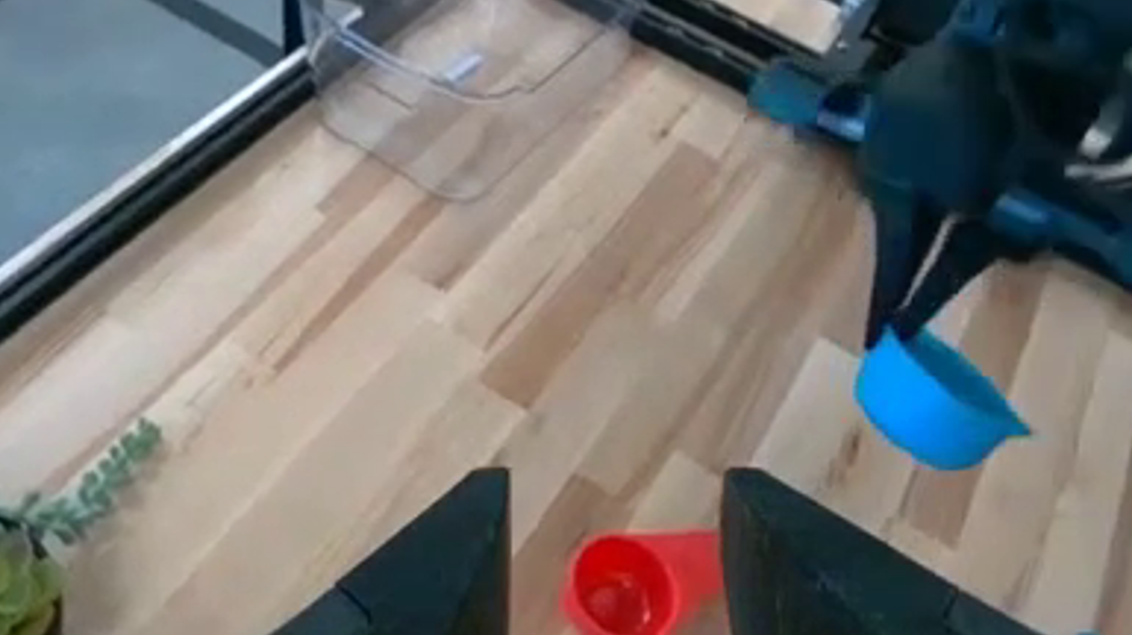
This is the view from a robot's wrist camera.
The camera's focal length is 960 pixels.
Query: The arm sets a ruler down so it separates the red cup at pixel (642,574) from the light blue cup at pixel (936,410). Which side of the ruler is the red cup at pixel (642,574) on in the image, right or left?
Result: left
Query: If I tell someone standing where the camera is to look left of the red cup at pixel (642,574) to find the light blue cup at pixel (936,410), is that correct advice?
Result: no
